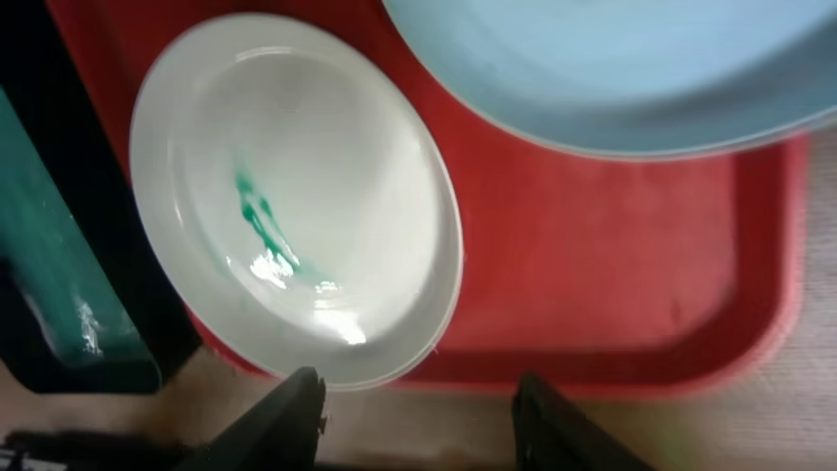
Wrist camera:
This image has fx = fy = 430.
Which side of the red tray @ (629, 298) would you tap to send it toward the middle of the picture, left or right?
right

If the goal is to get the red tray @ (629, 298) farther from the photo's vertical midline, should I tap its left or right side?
left

